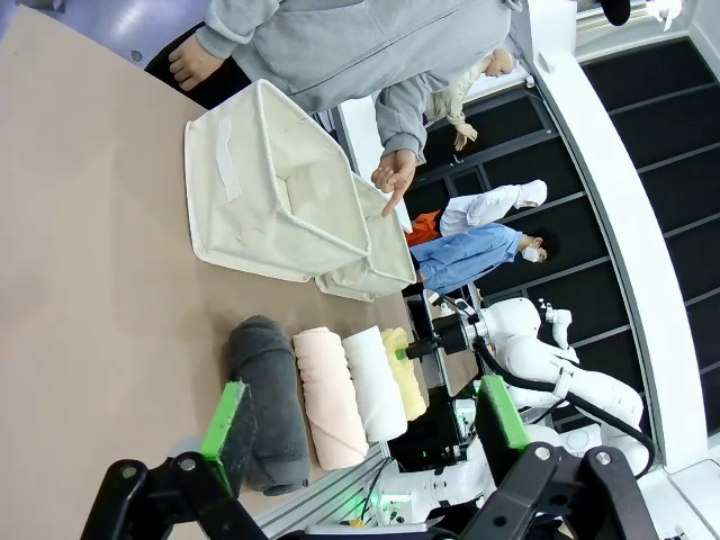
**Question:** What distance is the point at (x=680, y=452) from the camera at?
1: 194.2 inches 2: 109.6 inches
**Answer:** 2

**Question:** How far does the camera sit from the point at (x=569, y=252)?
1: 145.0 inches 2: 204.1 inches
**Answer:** 1

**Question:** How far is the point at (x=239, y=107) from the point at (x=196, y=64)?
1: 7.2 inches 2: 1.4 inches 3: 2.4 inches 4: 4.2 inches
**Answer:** 1

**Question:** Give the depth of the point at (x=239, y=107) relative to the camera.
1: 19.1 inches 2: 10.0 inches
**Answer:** 1

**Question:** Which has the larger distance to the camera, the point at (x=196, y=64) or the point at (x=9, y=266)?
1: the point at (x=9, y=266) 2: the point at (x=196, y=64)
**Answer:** 2

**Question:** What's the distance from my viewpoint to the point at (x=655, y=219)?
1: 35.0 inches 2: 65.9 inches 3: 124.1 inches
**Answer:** 3

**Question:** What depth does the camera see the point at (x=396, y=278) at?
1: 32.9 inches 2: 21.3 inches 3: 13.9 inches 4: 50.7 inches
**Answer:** 1

